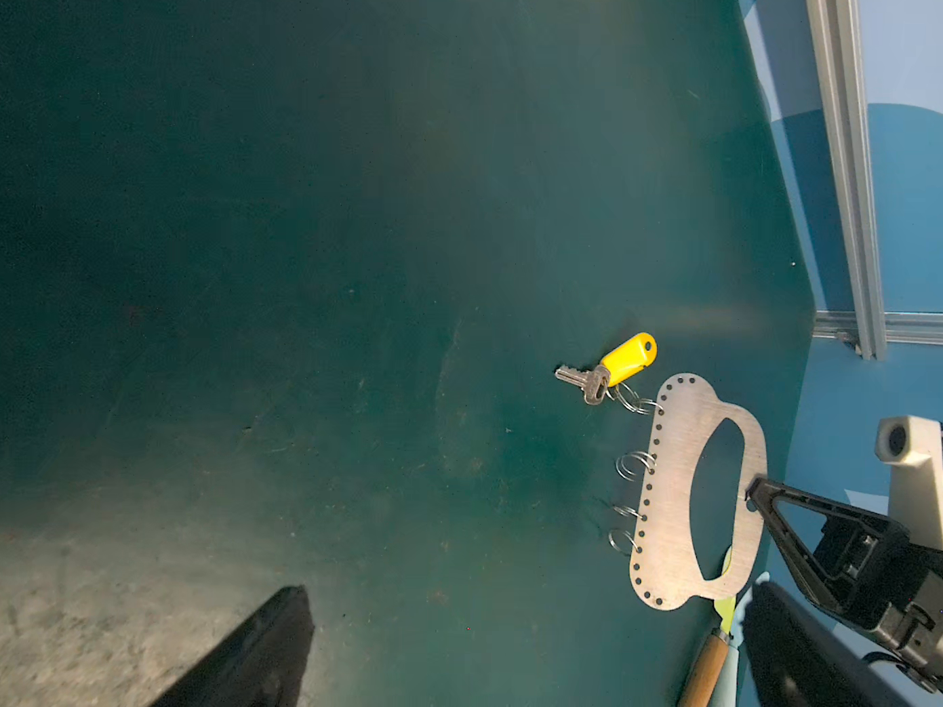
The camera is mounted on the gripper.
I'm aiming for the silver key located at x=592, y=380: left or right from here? right
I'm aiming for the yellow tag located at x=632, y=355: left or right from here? right
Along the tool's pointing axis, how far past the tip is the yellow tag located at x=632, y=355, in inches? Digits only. 7.7
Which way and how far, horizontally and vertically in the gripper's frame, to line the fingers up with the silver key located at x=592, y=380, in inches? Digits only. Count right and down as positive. (1.7, 2.6)
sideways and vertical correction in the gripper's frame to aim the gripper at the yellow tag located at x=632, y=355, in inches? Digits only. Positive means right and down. (2.8, 2.2)
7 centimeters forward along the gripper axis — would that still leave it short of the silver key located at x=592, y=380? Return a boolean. true
